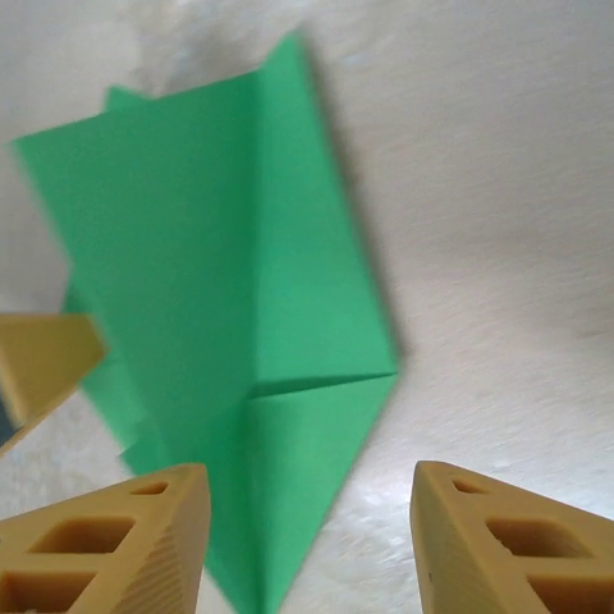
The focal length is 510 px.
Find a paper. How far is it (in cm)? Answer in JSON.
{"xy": [196, 204], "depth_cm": 14.7}
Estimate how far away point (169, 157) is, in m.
0.139
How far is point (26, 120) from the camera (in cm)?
24.0
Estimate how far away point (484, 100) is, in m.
0.121
